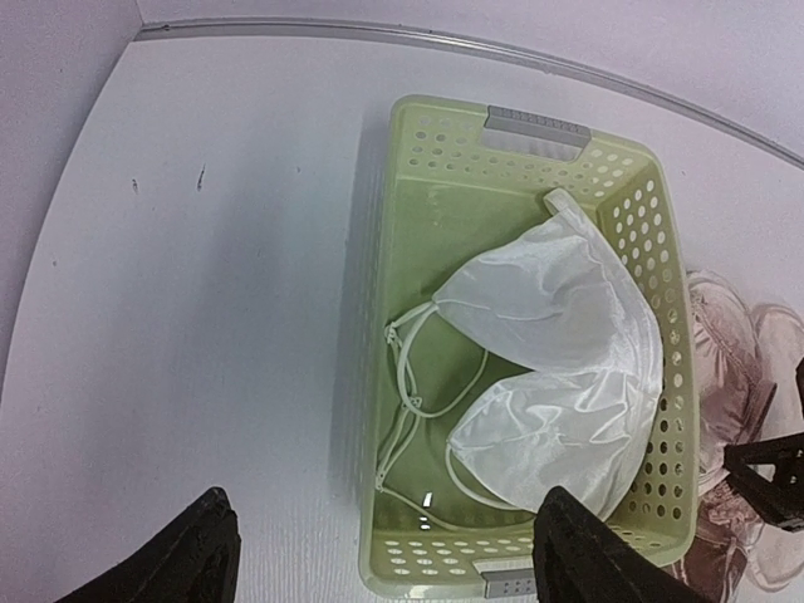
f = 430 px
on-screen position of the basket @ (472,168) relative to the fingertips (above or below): Above.
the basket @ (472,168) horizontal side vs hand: Right.
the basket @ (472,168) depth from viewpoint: 316 millimetres.
